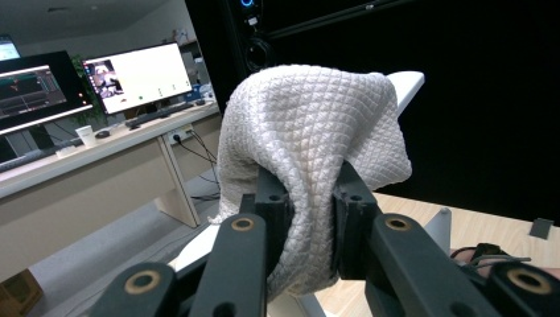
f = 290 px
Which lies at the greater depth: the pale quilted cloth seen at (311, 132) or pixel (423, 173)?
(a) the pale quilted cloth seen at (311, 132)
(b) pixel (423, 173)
(b)
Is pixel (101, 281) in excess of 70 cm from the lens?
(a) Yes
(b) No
(a)
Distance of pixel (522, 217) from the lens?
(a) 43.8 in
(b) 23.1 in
(a)
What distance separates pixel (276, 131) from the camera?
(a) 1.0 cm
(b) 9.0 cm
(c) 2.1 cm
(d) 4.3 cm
(b)
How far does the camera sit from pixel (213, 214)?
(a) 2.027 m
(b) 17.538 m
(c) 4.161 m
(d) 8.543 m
(a)
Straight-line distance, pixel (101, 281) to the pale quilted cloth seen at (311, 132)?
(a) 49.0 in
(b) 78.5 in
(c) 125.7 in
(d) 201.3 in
(b)
